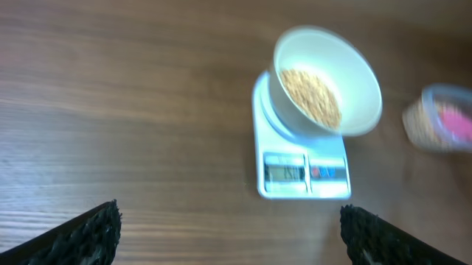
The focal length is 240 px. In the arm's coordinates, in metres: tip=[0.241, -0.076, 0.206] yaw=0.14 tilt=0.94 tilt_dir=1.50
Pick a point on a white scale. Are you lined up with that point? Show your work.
White scale: at (300, 161)
Where the gripper would land if lowered vertically: (185, 237)
Error right in the image ≈ 0.155 m
Error up in the image ≈ 0.104 m
Image right, in the arm's axes = (cos(yaw), sin(yaw)) = (cos(0.14), sin(0.14)) = (0.990, 0.140)
Image up, in the arm's axes = (-sin(yaw), cos(yaw)) = (-0.140, 0.990)
Move = error right × image right + error up × image up = 0.155 × (0.990, 0.140) + 0.104 × (-0.140, 0.990) = (0.139, 0.125) m
New position = tip + move = (0.241, -0.076) + (0.139, 0.125) = (0.380, 0.049) m
Distance to move = √(0.139² + 0.125²) = 0.187 m
Lined up (within 0.02 m)? 0.187 ≥ 0.02, so no
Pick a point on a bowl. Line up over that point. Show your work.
Bowl: at (312, 51)
Where the gripper would land if lowered vertically: (185, 237)
Error right in the image ≈ 0.163 m
Error up in the image ≈ 0.269 m
Image right, in the arm's axes = (cos(yaw), sin(yaw)) = (cos(0.14), sin(0.14)) = (0.990, 0.140)
Image up, in the arm's axes = (-sin(yaw), cos(yaw)) = (-0.140, 0.990)
Move = error right × image right + error up × image up = 0.163 × (0.990, 0.140) + 0.269 × (-0.140, 0.990) = (0.124, 0.289) m
New position = tip + move = (0.241, -0.076) + (0.124, 0.289) = (0.365, 0.213) m
Distance to move = √(0.124² + 0.289²) = 0.314 m
Already lined up (within 0.02 m)? 0.314 ≥ 0.02, so no
